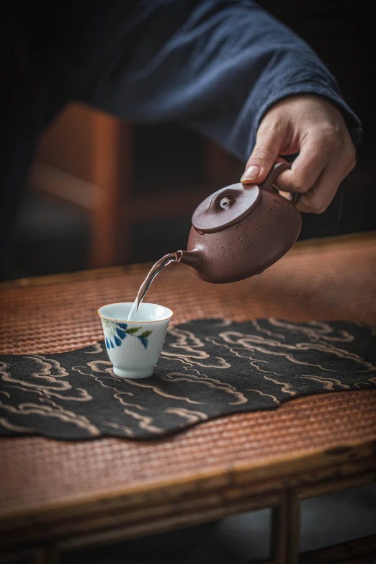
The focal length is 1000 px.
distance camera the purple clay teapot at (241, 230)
0.756 metres

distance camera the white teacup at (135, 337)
0.721 metres

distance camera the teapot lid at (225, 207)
0.774 metres

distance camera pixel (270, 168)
0.814 metres

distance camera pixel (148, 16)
1.090 metres

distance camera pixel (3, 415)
0.680 metres

